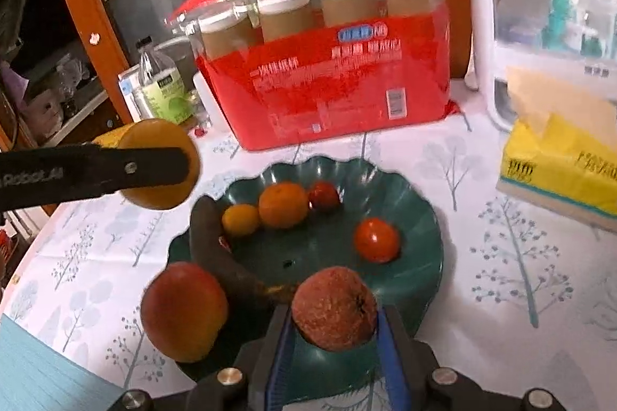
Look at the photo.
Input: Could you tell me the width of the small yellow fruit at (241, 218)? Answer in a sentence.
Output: The span of the small yellow fruit at (241, 218) from edge to edge is 3.6 cm.
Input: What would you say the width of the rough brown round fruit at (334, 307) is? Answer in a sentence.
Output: The real-world width of the rough brown round fruit at (334, 307) is close to 2.9 cm.
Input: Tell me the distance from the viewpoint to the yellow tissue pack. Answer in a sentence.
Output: As far as I can tell, the yellow tissue pack is 22.1 cm from the camera.
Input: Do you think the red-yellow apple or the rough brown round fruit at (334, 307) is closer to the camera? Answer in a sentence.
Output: Of the rough brown round fruit at (334, 307) and the red-yellow apple, the one nearer the lens is the rough brown round fruit.
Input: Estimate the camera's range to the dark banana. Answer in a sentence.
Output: As far as I can tell, the dark banana is 26.2 cm from the camera.
